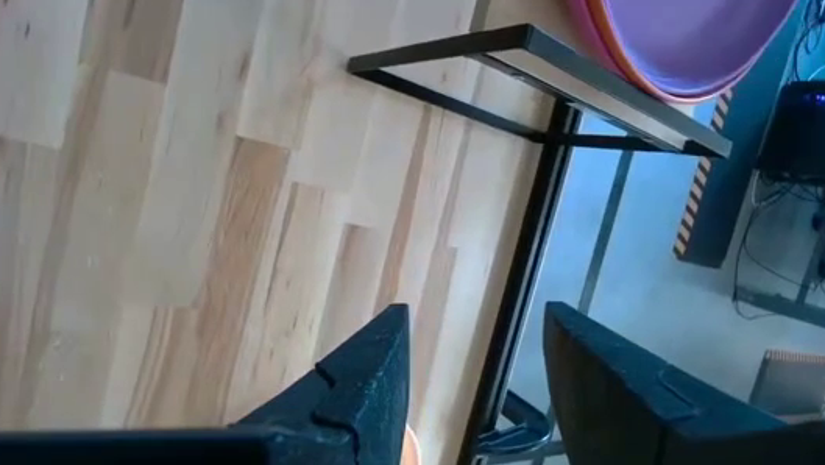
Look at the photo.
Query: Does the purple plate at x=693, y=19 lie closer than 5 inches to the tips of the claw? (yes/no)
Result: No
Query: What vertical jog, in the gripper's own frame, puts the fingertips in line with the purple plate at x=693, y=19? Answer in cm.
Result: 7.3 centimetres up
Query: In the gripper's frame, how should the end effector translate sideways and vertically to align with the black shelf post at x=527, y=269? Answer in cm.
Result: 7.8 centimetres right; 14.6 centimetres down
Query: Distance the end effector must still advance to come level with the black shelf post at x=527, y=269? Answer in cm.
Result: Approximately 35.8 centimetres
